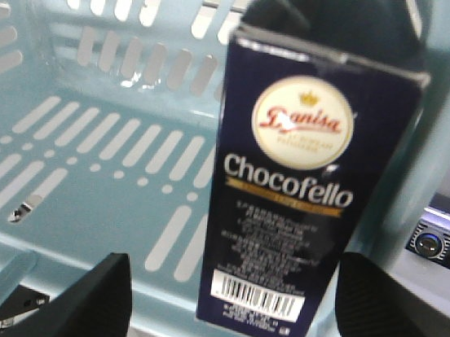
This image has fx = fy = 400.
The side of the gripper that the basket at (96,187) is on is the left.
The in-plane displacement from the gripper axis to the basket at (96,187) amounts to 8.8 cm left and 2.4 cm down.
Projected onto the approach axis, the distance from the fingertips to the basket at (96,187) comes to 14.2 cm.
